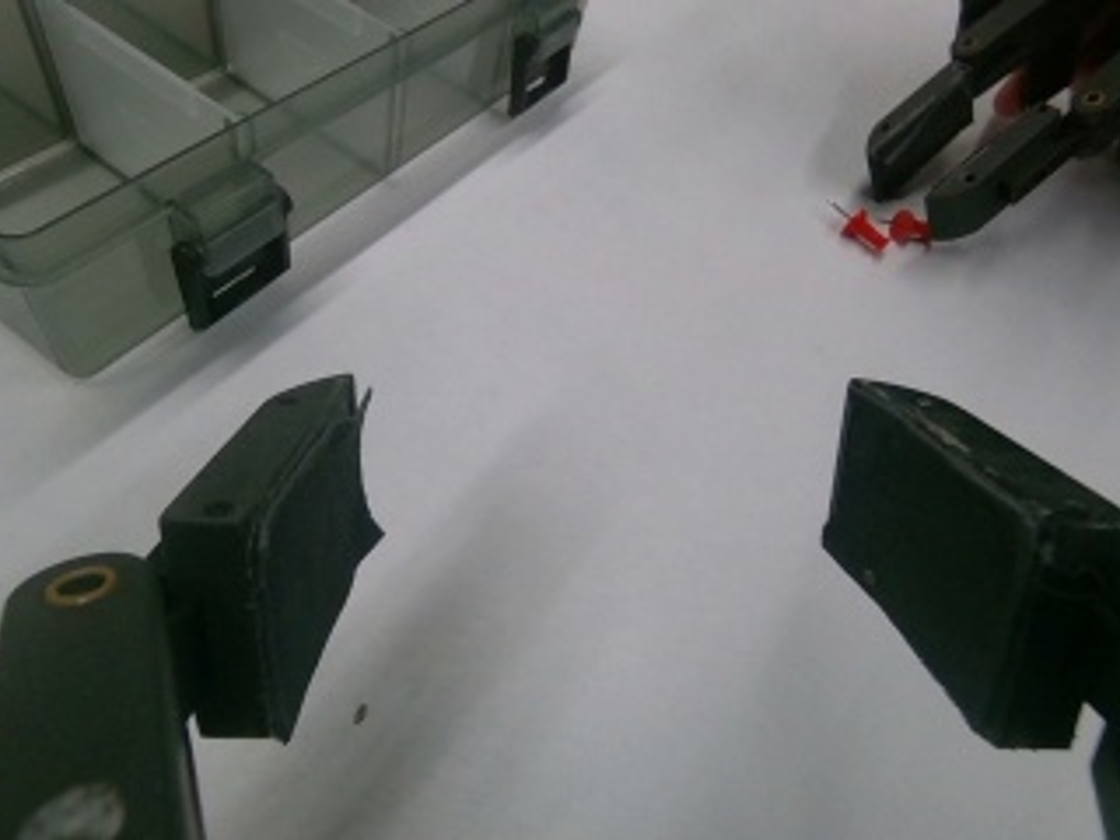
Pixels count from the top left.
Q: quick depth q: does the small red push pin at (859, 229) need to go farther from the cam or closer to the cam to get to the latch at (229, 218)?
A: closer
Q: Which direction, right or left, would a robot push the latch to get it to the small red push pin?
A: right
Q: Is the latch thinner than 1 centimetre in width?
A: No.
